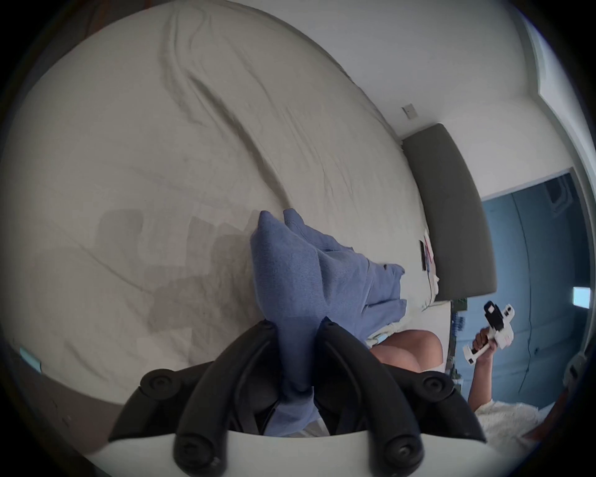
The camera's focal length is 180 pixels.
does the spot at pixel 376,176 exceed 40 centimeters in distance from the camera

yes

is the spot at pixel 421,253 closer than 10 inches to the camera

no

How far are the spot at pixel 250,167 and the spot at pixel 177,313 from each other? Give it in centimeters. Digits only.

19.0

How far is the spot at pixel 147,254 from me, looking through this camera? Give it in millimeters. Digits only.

122

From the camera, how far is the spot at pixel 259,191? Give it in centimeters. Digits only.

21.7

